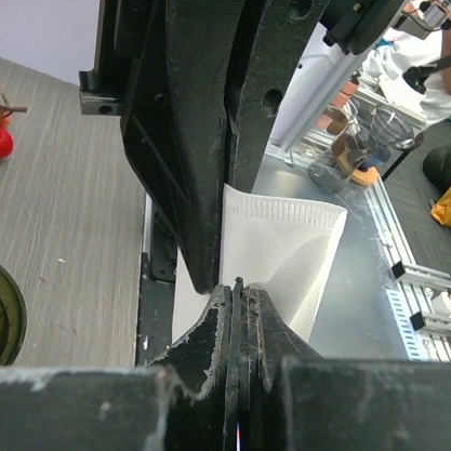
[request] State whether the paper at (279, 242) appears left or right of the gripper.
A: left
B: right
[reply] B
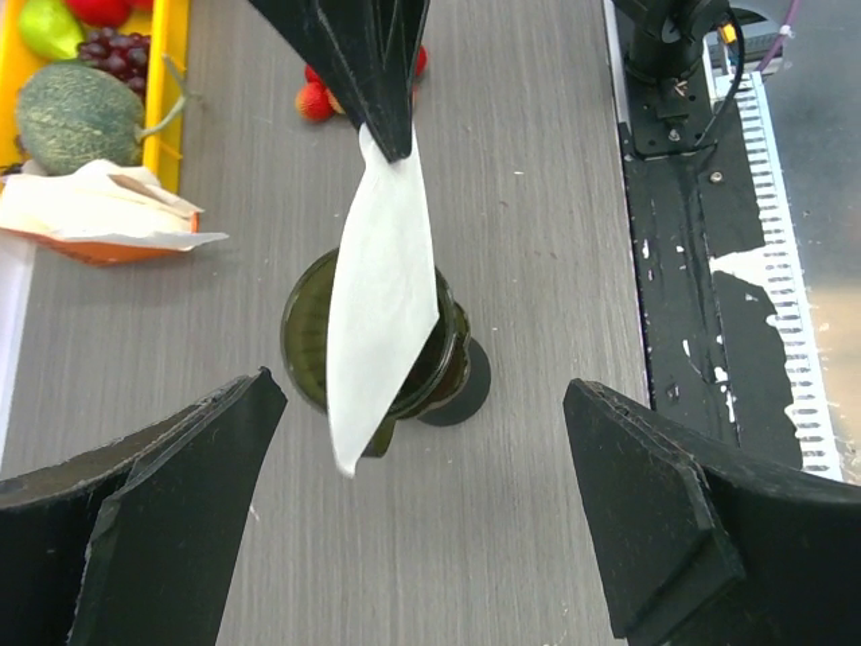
[request] State whether the paper at (384, 312) appears left or right of the gripper.
A: left
B: right
[reply] A
